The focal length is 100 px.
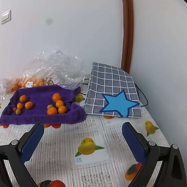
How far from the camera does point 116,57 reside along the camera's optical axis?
0.649 metres

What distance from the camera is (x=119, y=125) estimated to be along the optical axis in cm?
32.8

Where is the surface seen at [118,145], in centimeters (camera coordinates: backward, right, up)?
(-26.3, 8.1, -16.0)

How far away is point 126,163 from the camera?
213mm

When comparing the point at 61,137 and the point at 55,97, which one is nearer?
the point at 61,137

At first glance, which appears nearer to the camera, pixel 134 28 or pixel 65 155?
pixel 65 155

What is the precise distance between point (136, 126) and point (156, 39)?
1.385 feet

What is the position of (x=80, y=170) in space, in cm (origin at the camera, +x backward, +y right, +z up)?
(-19.5, -2.8, -20.7)

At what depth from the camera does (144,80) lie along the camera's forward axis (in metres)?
0.515

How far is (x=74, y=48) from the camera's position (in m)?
0.552

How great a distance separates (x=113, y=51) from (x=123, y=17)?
0.267 m

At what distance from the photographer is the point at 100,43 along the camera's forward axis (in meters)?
0.568

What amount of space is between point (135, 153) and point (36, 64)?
0.617 metres

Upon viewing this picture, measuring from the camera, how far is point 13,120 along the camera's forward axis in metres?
0.278

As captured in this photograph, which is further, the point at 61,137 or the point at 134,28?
the point at 134,28

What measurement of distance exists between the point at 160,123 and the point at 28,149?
0.547 metres

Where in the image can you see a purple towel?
(40, 120)

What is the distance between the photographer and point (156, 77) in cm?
41.6

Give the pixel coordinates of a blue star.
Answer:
[119,103]
